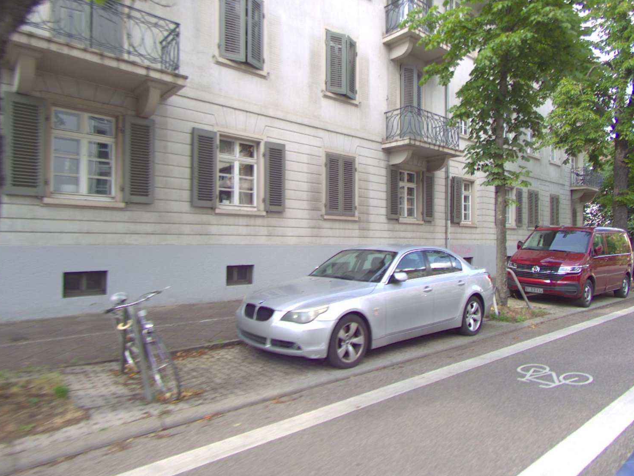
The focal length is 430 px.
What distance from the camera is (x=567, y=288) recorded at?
10.2 metres

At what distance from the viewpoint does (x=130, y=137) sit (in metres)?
8.36

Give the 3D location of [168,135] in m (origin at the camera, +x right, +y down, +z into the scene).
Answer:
(-3.14, -2.09, 8.96)

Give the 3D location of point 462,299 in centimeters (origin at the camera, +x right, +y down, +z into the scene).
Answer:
(232, 95, 684)

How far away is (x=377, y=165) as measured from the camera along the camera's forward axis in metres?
13.3

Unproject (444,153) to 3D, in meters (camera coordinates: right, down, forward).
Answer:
(4.29, -2.72, 14.33)

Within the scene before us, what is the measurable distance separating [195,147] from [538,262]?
8.66m

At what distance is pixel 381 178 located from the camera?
13369 millimetres

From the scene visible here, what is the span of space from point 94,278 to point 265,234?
3926 millimetres

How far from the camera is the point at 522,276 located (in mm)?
10899

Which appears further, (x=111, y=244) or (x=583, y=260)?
(x=583, y=260)

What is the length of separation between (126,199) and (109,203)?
1.07ft

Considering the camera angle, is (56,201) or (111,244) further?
(111,244)

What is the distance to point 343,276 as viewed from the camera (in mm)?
6032

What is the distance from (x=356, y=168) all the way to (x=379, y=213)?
1.61 meters

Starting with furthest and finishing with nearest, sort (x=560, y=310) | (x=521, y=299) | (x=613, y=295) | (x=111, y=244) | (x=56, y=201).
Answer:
(x=613, y=295)
(x=521, y=299)
(x=560, y=310)
(x=111, y=244)
(x=56, y=201)

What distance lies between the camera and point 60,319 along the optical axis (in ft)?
24.6

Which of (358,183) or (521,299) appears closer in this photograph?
(521,299)

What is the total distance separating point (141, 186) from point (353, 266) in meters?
4.80

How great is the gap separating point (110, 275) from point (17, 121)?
3.00 m

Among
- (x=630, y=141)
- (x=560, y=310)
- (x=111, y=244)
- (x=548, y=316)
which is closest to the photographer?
(x=111, y=244)

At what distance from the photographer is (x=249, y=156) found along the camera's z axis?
10.8 m

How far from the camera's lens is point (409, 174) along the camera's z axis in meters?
15.2
